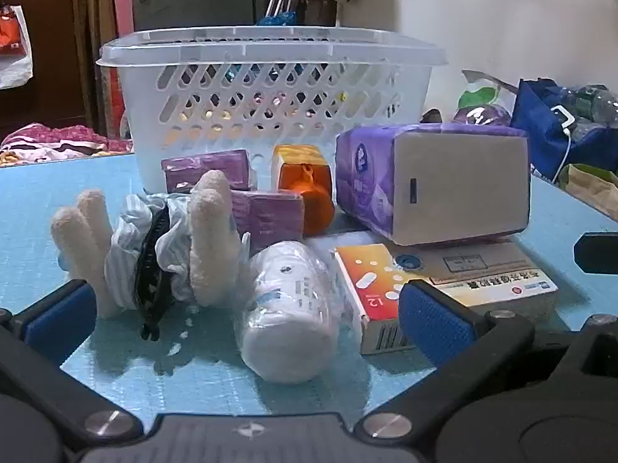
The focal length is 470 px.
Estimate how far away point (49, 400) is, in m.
0.06
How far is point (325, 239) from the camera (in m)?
0.30
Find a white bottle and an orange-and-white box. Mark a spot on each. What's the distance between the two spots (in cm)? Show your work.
White bottle: pixel (288, 310), depth ≈ 19.0 cm
Orange-and-white box: pixel (373, 297), depth ≈ 22.3 cm
Gap in the image plane ≈ 4.6 cm
Depth gap = 22.3 - 19.0 = 3.3 cm
Straight-line distance = sqrt(gap in the image plane^2 + depth gap^2) = sqrt(4.6^2 + 3.3^2) = 5.7 cm
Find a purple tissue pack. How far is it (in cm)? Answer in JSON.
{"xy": [433, 180], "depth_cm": 24.5}
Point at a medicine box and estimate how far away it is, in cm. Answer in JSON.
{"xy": [493, 275], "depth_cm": 23.3}
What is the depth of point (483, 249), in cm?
25.7
